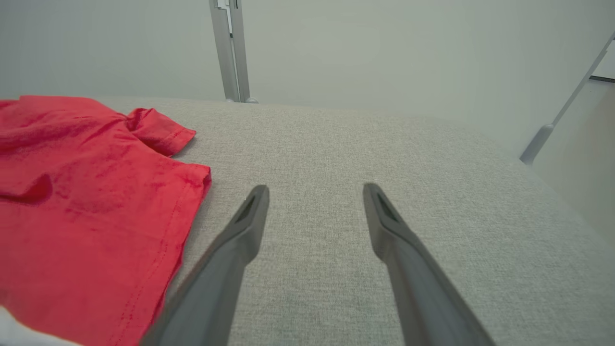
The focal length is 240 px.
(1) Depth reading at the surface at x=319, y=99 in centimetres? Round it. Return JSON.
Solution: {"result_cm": 70}
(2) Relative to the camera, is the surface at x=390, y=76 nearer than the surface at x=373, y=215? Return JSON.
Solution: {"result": false}
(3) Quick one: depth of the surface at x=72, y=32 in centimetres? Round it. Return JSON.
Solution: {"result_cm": 60}
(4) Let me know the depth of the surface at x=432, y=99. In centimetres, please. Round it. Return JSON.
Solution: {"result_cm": 69}
